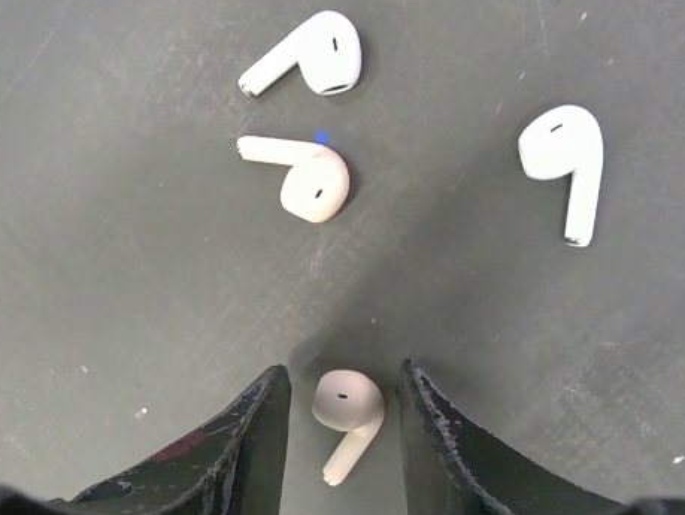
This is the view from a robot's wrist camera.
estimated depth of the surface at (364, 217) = 15 centimeters.
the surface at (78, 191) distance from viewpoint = 17 centimeters.
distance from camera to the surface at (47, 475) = 17 centimeters.
